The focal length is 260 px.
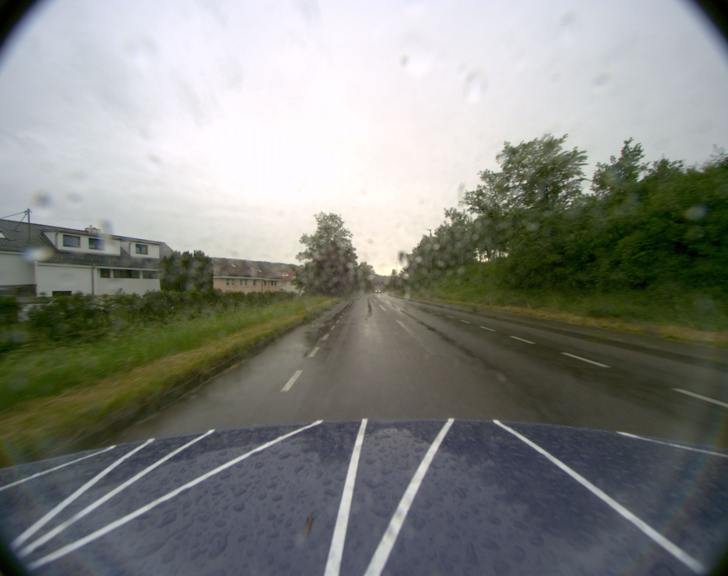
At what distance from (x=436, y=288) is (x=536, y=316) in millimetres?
22390

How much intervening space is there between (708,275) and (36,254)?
3969 cm

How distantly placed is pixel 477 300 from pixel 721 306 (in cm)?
1168

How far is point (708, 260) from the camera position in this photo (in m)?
7.57

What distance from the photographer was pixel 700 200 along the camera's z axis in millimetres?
7868

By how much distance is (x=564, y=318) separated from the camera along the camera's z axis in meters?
9.97

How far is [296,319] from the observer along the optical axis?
11.6 meters

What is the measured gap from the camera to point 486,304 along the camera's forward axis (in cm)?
1671

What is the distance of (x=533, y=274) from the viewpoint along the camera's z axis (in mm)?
13294

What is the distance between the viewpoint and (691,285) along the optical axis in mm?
7606

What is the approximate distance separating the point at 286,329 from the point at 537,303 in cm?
1172

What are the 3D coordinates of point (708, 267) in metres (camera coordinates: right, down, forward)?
(9.70, -0.67, 7.22)

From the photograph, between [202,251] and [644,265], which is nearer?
[644,265]

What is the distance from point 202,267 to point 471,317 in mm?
26358

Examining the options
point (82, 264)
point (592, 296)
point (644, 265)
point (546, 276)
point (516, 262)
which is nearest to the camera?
point (644, 265)

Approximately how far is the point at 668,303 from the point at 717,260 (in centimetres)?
161

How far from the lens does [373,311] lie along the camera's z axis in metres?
17.9

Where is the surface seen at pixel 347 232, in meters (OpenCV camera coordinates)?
(-3.17, -10.22, 45.18)

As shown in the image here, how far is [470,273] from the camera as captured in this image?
99.3 feet

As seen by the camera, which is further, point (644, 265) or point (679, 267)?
point (644, 265)

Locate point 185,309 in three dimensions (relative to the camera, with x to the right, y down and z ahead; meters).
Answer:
(-8.05, 0.82, 11.44)

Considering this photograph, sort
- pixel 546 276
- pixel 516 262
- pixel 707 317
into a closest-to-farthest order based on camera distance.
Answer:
1. pixel 707 317
2. pixel 546 276
3. pixel 516 262

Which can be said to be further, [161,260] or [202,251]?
[161,260]
